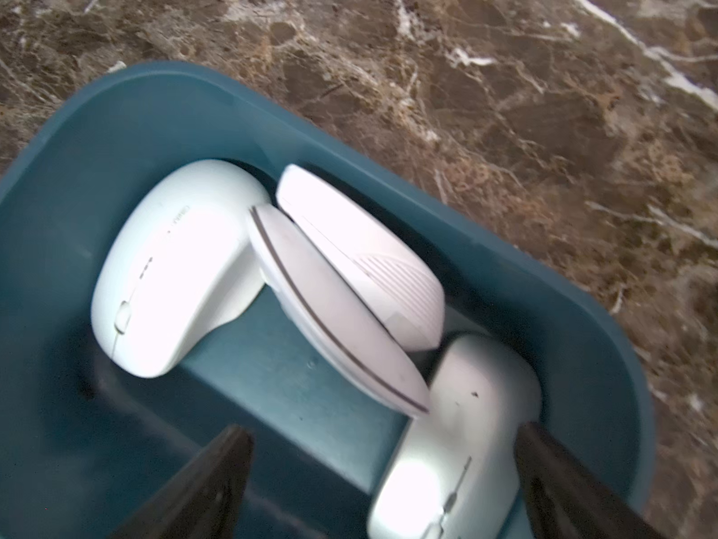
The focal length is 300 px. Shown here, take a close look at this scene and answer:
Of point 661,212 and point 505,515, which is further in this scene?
point 661,212

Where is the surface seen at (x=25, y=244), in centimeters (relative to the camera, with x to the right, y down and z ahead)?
(-13.0, -0.9, 12.8)

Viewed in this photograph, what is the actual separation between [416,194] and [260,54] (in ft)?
0.519

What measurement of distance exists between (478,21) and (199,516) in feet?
0.864

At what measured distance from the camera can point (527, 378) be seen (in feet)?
0.465

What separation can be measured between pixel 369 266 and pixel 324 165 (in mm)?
43

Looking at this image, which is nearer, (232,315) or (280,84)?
(232,315)

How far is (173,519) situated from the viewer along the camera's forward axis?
6.4cm

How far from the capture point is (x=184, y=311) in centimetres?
14.5

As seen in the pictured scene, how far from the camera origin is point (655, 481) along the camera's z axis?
0.151 meters

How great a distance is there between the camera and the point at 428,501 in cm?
13.2

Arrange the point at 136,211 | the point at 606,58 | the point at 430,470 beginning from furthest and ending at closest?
the point at 606,58 > the point at 136,211 > the point at 430,470

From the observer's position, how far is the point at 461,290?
0.500 feet

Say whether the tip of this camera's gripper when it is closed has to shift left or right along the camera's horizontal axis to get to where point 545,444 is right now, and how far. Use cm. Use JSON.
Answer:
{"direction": "right", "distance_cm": 4.4}

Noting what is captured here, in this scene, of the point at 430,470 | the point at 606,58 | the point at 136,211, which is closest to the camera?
the point at 430,470

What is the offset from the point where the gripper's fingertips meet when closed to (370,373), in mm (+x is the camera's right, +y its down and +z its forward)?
(-2, -16, 15)

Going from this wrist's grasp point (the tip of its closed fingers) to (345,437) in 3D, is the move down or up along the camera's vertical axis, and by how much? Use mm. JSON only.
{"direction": "down", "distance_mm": 33}

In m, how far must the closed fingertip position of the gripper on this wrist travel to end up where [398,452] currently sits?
0.054

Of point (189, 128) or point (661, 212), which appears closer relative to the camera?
point (189, 128)

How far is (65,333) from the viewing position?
155 mm

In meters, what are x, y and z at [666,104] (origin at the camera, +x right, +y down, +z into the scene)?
(0.195, -0.097, 0.178)

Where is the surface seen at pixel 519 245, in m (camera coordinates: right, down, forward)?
(0.095, -0.013, 0.171)

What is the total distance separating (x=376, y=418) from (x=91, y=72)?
10.28 inches

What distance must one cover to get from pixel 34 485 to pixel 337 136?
0.198m

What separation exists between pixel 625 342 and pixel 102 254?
0.226 metres

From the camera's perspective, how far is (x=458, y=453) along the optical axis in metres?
0.133

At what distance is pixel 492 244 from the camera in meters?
0.105
